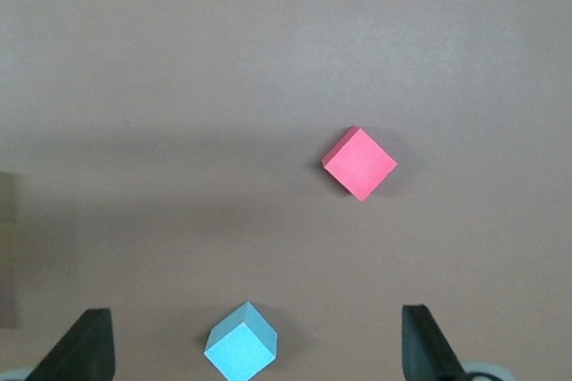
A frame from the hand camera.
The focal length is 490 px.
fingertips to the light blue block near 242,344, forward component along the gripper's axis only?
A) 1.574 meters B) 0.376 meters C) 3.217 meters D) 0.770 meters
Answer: B
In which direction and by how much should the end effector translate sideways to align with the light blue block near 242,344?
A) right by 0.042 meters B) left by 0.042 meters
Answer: B
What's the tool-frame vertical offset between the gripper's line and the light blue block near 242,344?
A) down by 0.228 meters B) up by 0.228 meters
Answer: A
